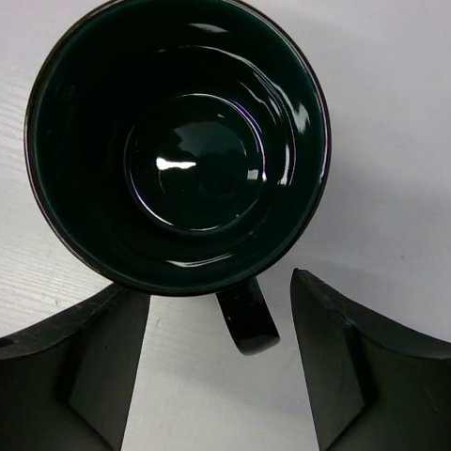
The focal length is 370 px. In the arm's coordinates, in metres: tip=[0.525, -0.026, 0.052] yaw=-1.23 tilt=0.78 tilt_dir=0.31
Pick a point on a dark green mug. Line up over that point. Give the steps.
Dark green mug: at (178, 126)
Spot straight below the gripper: (218, 275)
Error right in the image: about -0.017 m
Error up in the image: about 0.062 m
Image right, in the arm's axes = (cos(yaw), sin(yaw)) = (cos(-1.23), sin(-1.23)) = (0.334, -0.942)
Image up, in the arm's axes = (-sin(yaw), cos(yaw)) = (0.942, 0.334)
Move = error right * image right + error up * image up = -0.017 * (0.334, -0.942) + 0.062 * (0.942, 0.334) = (0.053, 0.037) m
New position = tip + move = (0.525, -0.026) + (0.053, 0.037) = (0.578, 0.011) m
Distance to move = sqrt(0.053^2 + 0.037^2) = 0.065 m
Lined up before moving (within 0.02 m)? 0.065 >= 0.02, so no
